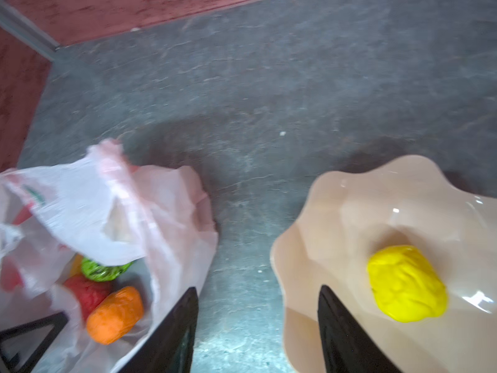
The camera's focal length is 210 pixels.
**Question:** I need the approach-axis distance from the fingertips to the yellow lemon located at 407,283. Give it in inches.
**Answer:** 2.9 inches from the fingertips.

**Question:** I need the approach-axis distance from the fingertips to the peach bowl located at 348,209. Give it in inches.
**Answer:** 6.2 inches from the fingertips.

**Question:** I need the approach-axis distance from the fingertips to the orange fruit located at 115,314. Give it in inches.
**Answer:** 4.6 inches from the fingertips.

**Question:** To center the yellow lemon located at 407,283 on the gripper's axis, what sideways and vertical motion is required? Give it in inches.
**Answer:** To line the gripper up with the yellow lemon located at 407,283 in its own frame, it should move 5.8 inches right and 3.3 inches down.

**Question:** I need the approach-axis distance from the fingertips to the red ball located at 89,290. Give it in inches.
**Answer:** 5.9 inches from the fingertips.

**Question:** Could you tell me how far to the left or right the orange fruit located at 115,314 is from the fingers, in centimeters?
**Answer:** 18.7 centimeters left to line up with the orange fruit located at 115,314.

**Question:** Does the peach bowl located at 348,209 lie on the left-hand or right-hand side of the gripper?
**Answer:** From what I can see, right.

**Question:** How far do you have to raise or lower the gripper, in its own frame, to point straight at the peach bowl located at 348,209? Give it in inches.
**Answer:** For the arm to point straight at the peach bowl located at 348,209, its up/down shift in the tool frame is 2.4 inches down.

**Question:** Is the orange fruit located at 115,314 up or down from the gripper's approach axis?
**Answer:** To aim directly at the orange fruit located at 115,314, the end effector must shift, in its own frame, down.

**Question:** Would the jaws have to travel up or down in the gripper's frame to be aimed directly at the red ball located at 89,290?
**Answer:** To aim directly at the red ball located at 89,290, the end effector must shift, in its own frame, down.

